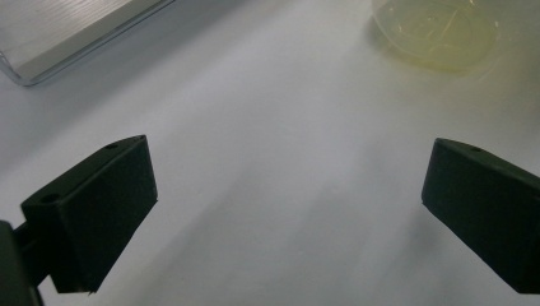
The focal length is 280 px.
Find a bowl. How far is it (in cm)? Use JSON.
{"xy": [440, 32], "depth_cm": 16.5}
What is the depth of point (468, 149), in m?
0.075
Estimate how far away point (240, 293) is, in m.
0.107
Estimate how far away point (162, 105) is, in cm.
15.3
